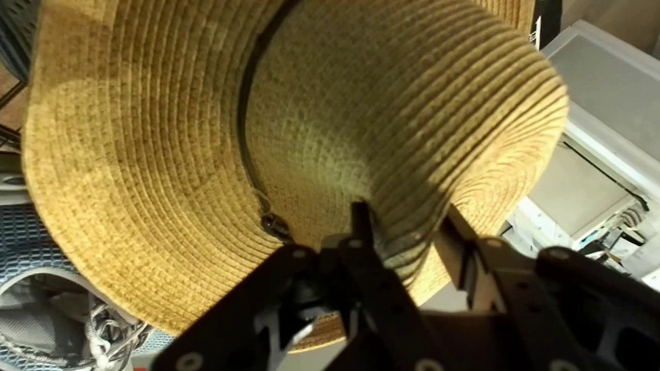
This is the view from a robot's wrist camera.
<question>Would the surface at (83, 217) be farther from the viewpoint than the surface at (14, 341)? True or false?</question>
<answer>False.</answer>
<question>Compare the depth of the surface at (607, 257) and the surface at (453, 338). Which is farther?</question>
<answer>surface at (607, 257)</answer>
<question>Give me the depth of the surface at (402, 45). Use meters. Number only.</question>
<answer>0.135</answer>
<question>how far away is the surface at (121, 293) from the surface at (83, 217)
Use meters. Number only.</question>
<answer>0.042</answer>
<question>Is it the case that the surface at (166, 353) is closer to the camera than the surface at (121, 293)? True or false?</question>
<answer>True.</answer>
